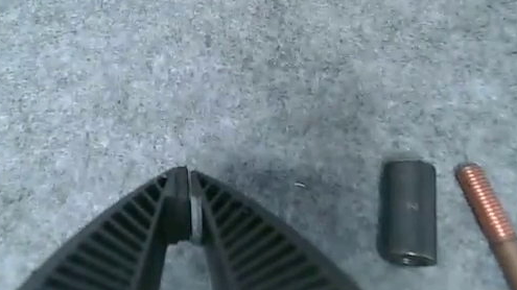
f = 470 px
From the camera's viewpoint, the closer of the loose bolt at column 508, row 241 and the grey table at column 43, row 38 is the loose bolt.
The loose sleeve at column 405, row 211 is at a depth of 16 centimetres.
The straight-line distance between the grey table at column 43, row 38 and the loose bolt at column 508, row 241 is 19 centimetres.
